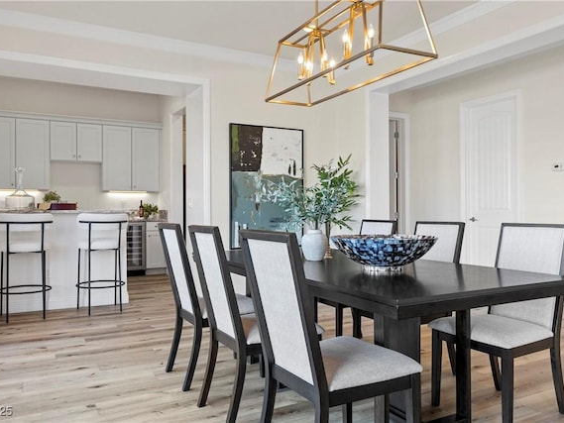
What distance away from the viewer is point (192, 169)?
5716 millimetres

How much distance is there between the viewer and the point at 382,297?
5.26ft

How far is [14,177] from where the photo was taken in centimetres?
687

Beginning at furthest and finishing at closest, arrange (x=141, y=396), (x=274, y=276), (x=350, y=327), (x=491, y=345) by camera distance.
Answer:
(x=350, y=327) → (x=141, y=396) → (x=491, y=345) → (x=274, y=276)

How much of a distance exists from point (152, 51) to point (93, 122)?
2987mm

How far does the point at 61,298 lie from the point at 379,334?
12.4 feet

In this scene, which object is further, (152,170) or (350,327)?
(152,170)

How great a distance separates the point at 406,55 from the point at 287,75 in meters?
1.48

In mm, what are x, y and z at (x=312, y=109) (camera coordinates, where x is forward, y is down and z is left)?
(5855, -1263, -379)

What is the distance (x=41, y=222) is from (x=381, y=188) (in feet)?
12.0

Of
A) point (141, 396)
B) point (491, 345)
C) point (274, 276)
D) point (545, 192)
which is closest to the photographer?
point (274, 276)

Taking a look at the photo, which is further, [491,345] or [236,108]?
[236,108]

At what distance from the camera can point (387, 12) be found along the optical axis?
4.30m

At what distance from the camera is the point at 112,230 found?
4774mm

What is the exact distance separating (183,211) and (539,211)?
16.2 ft

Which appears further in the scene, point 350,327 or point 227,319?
point 350,327

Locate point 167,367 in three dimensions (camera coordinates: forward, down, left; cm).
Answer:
(289, 95, 71)

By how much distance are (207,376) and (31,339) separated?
1994 millimetres

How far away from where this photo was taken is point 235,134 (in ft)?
17.5

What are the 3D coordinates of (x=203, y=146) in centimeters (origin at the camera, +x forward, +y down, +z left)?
(527, -73, 88)

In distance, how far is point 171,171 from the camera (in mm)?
7400

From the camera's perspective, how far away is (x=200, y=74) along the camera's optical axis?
16.9ft

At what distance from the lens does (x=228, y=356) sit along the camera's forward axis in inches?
127
